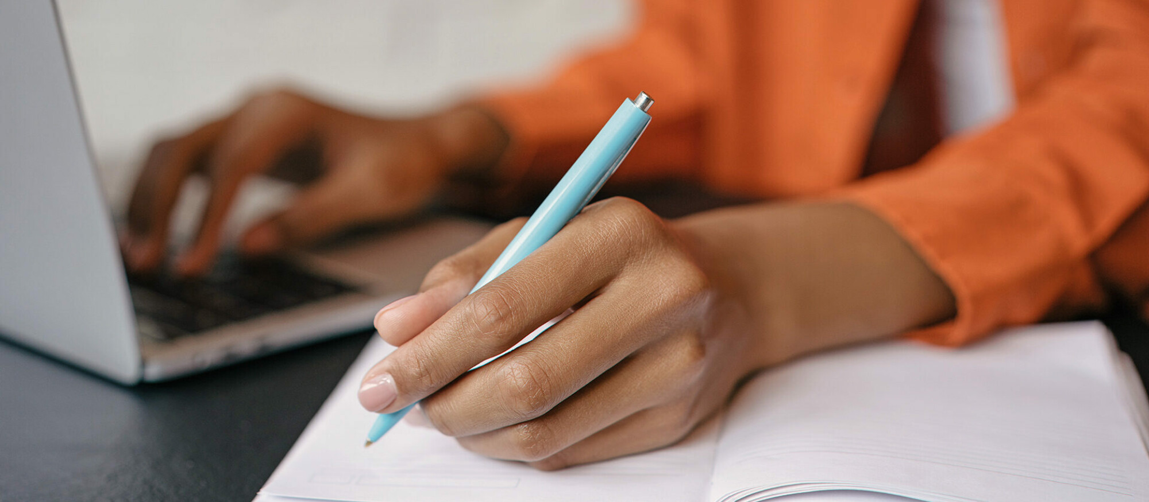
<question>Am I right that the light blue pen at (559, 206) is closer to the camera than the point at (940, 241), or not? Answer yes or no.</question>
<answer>Yes.</answer>
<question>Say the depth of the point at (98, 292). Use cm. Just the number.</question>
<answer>29.7</answer>
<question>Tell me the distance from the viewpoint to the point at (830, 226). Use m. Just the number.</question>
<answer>0.351</answer>
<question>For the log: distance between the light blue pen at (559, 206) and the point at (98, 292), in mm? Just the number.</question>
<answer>176</answer>
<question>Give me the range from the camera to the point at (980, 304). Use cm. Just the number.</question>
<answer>33.2</answer>
